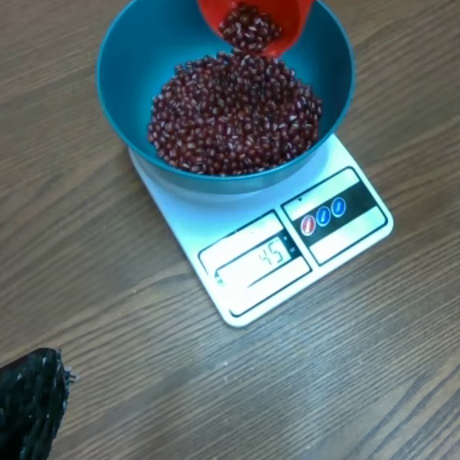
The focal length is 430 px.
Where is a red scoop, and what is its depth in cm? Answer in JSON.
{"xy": [286, 4], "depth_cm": 24.0}
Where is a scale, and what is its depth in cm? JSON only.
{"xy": [266, 239], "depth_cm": 32.7}
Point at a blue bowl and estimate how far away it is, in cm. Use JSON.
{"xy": [159, 38], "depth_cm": 32.4}
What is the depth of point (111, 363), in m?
0.31
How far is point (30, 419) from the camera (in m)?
0.08
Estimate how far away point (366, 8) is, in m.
0.44
